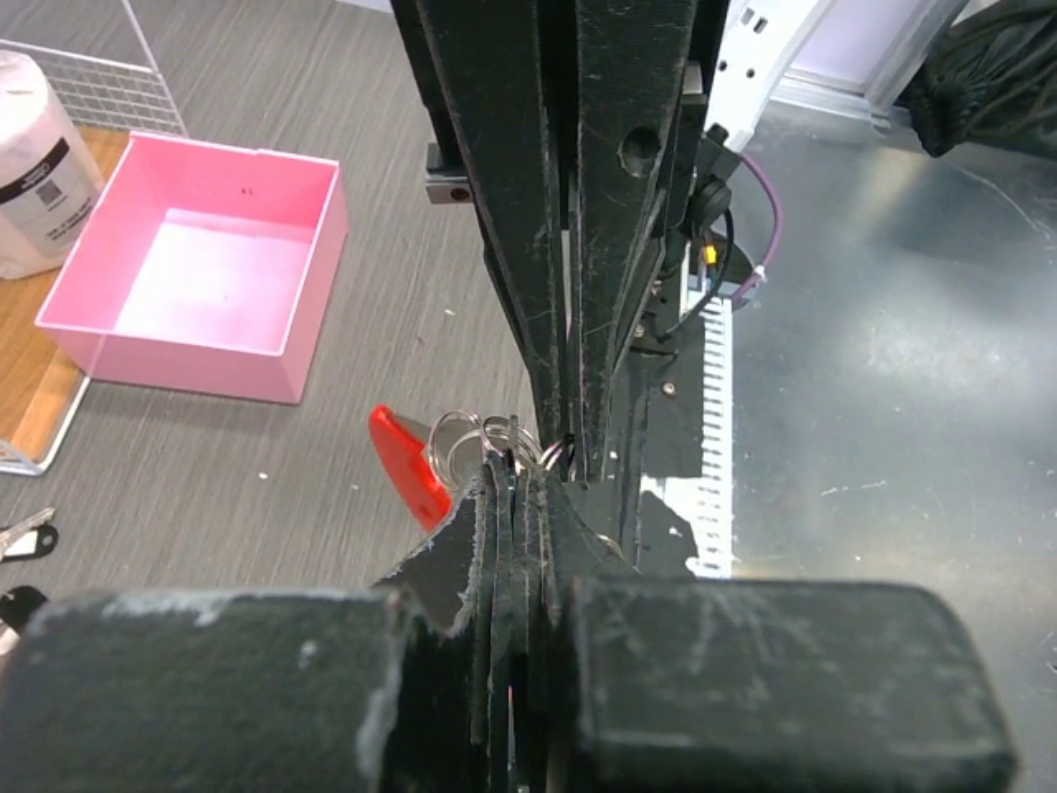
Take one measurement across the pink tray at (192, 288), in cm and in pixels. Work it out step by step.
Physical size ≈ 17.8 cm
Opposite edges: (176, 388), (210, 144)
Apparent size = √((210 - 176)² + (388 - 144)²) = 246 px
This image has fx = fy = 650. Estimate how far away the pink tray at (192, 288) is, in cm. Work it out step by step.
Depth = focal length × physical size / apparent size = 650 × 17.8 / 246 = 47.0 cm
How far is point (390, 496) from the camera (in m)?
0.443
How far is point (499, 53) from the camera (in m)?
0.119
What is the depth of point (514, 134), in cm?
12.8
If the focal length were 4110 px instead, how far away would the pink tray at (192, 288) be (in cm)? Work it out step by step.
Depth = focal length × physical size / apparent size = 4110 × 17.8 / 246 = 297.4 cm
